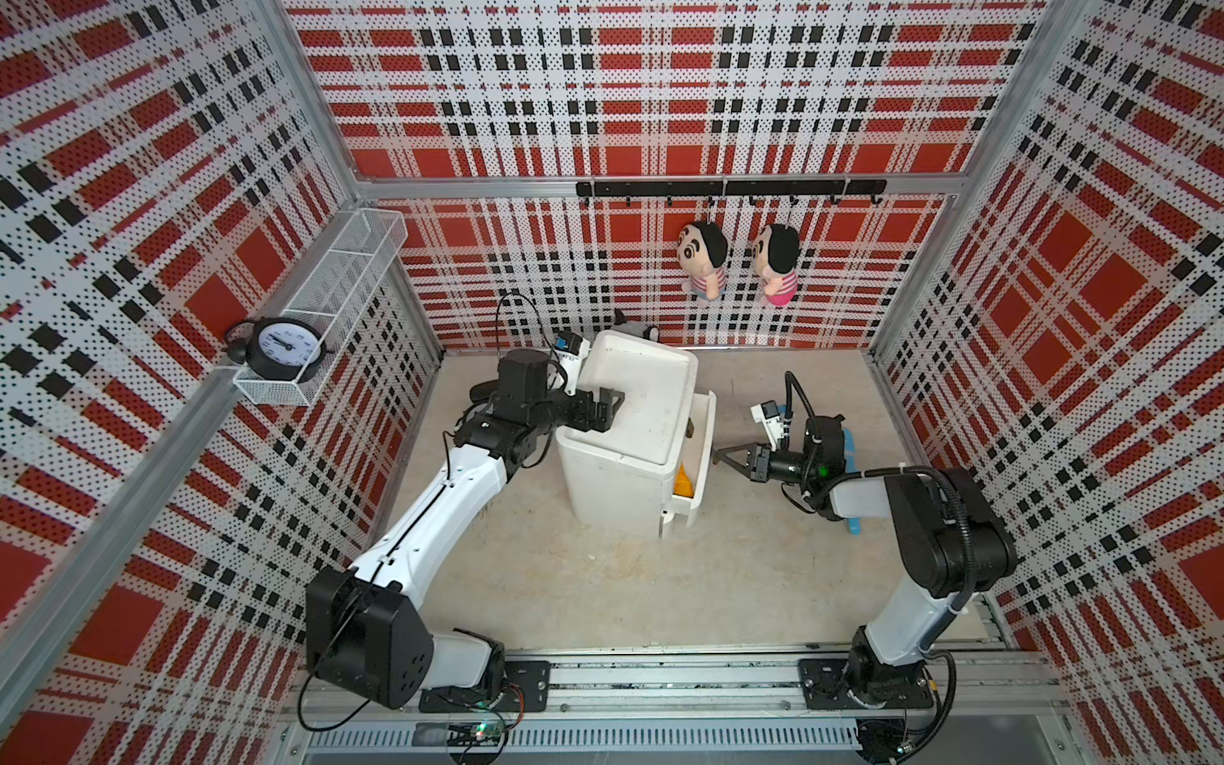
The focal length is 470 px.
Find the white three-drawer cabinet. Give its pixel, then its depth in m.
(629, 475), 0.733 m
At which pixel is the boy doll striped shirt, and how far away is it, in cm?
(702, 247), 92.9 cm
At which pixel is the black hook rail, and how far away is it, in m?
(670, 189), 0.905 m
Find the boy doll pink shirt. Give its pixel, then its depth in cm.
(778, 248), 94.9 cm
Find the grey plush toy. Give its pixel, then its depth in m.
(649, 331), 0.974 m
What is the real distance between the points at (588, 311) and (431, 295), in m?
0.38
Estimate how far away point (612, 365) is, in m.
0.88
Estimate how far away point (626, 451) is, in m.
0.75
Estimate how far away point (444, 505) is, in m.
0.48
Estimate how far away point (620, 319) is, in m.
1.01
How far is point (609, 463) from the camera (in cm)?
73.5
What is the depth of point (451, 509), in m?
0.49
